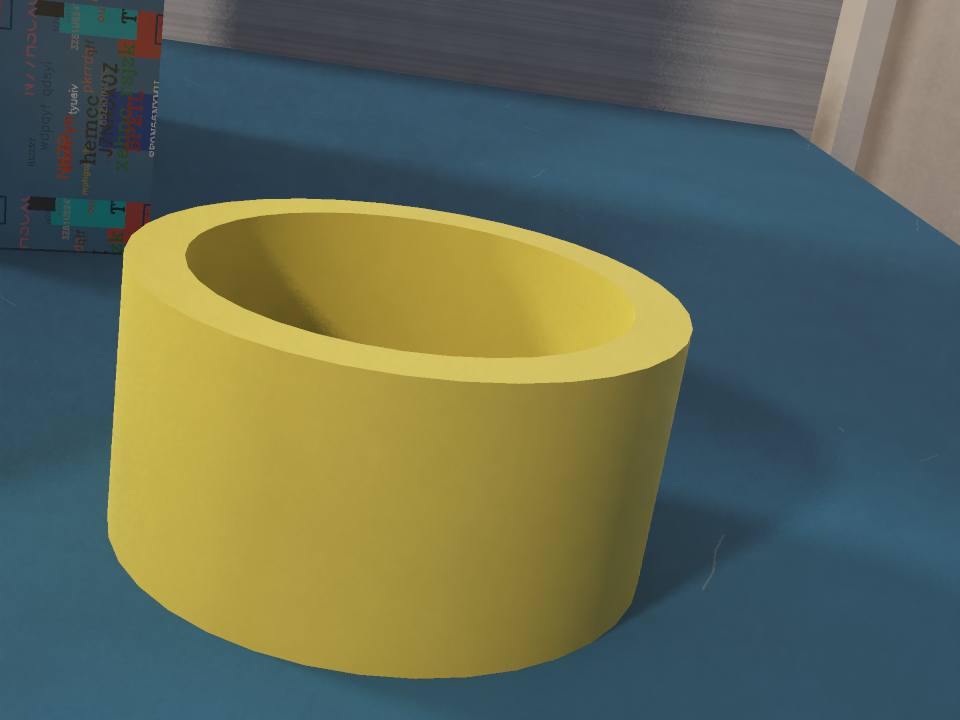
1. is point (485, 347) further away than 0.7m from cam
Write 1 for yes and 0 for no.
0
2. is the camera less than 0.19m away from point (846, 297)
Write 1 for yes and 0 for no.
0
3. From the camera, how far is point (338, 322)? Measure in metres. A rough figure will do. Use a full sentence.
Measured from the camera, point (338, 322) is 0.27m away.
